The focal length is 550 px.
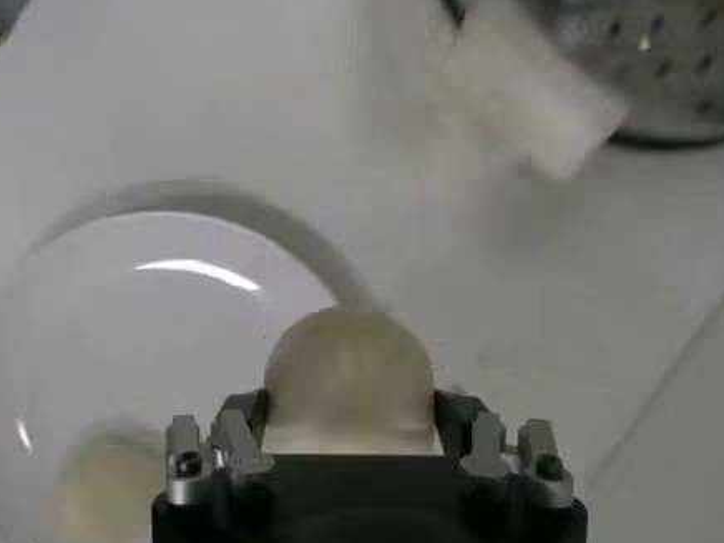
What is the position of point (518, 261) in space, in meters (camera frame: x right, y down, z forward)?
(0.129, -0.008, 0.463)

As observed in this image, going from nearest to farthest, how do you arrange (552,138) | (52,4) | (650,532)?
(552,138) → (52,4) → (650,532)

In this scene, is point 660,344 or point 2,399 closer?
point 2,399

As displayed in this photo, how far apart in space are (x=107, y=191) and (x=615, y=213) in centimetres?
41.3

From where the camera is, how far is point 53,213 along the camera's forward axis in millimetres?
399

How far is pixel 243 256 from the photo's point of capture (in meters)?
0.408

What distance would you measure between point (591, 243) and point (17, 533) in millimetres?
523

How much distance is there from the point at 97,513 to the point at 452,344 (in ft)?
1.014

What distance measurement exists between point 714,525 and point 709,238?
0.880 ft

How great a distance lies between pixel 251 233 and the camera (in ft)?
1.310

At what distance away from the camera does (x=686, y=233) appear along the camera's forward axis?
483 millimetres

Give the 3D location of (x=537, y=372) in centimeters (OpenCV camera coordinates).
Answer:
(14.9, 8.7, 47.8)

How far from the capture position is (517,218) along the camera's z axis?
0.458 m

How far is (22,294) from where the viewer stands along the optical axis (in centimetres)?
38.5

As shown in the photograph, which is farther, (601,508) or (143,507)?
(601,508)

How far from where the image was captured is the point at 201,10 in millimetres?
398

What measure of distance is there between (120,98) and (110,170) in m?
0.054

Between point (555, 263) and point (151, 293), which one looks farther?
point (555, 263)

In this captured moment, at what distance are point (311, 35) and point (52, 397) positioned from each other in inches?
13.67

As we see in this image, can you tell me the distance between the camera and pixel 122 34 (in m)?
0.391

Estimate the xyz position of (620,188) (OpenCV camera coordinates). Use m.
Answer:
(0.214, -0.069, 0.468)

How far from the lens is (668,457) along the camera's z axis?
0.505 metres

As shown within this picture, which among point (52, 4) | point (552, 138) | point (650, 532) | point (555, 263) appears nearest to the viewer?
point (552, 138)
